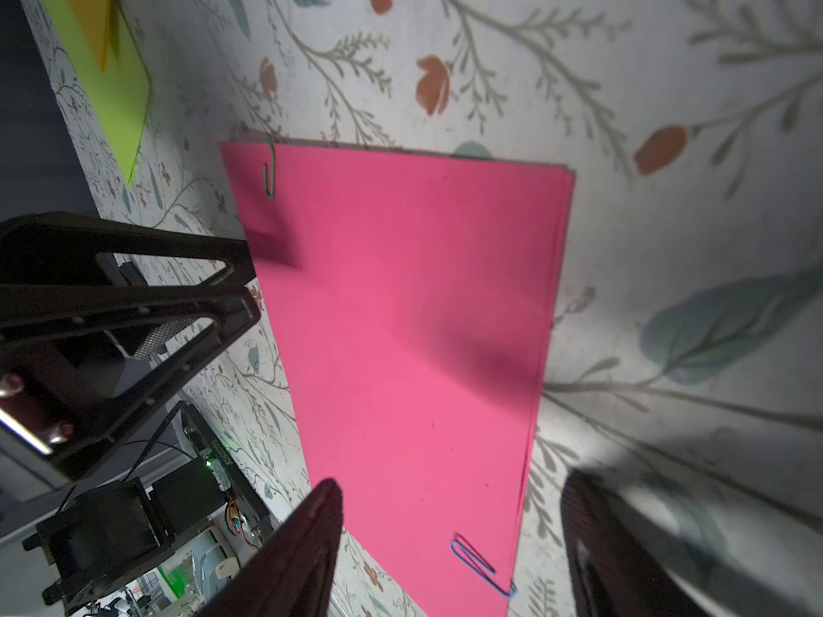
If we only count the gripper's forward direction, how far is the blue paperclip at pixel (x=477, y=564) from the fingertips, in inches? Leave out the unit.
0.6
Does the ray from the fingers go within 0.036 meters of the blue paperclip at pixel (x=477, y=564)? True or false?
false
